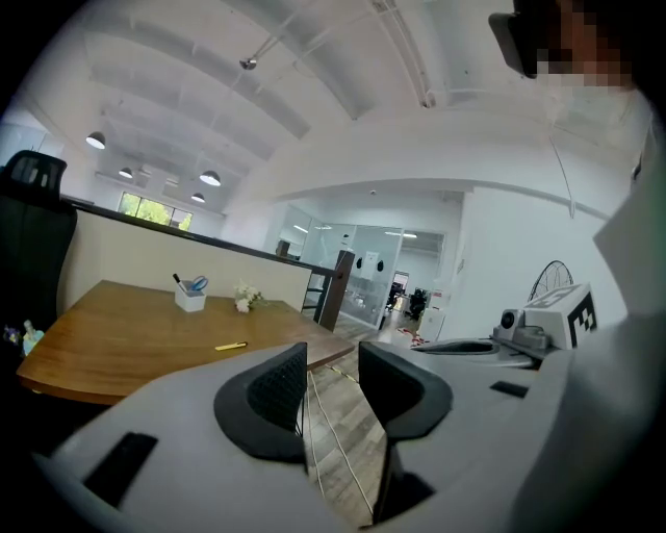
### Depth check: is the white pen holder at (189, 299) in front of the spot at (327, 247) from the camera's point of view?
Yes

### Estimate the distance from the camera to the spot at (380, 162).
~167cm

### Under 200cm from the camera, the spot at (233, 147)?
No

